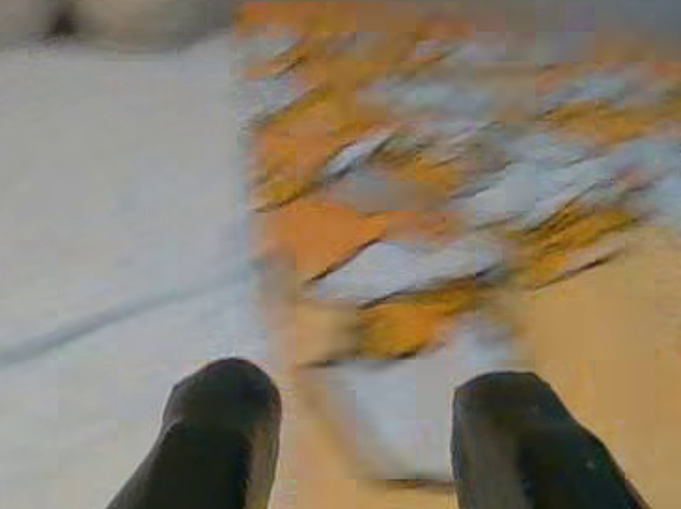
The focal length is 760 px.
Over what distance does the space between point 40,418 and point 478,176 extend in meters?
0.44

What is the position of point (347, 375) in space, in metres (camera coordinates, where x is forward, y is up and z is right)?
(0.387, -0.063, 0.004)

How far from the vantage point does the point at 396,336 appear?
16.38 inches

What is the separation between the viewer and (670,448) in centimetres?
35.6

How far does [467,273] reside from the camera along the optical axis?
49.7cm

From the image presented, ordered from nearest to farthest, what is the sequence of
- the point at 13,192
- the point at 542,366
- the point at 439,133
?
the point at 542,366 → the point at 13,192 → the point at 439,133

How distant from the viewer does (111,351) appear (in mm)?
432

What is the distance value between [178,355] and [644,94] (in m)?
0.80

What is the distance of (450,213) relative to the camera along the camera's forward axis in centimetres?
60.0

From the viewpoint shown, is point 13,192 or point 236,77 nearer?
point 13,192

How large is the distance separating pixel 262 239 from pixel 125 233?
0.11 meters

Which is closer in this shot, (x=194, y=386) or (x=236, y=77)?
(x=194, y=386)

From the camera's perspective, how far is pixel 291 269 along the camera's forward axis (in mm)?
508

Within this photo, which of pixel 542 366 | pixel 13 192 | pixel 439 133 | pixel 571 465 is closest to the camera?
pixel 571 465

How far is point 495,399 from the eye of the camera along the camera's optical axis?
9.4 cm

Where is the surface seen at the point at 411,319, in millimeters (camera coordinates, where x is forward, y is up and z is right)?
(430, -38, 40)

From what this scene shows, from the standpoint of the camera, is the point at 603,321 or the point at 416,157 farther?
the point at 416,157

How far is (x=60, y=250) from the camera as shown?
540 millimetres

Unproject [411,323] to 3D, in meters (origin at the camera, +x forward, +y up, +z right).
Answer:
(0.428, -0.040, 0.040)

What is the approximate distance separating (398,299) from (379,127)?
1.320 ft

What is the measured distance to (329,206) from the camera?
609 mm

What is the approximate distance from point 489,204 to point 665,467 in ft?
1.01

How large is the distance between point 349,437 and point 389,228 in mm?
243
